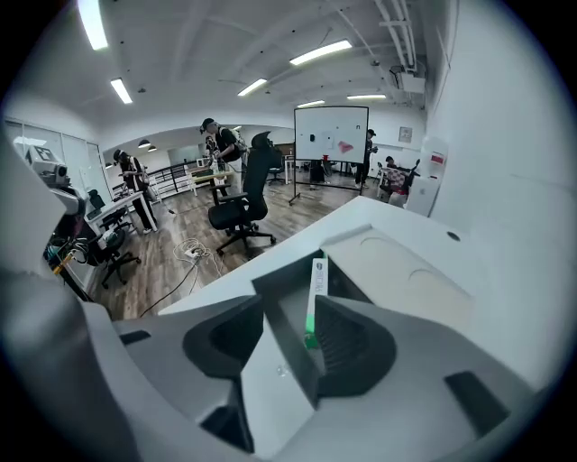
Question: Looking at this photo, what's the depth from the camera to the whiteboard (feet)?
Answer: Looks like 6.0 ft.

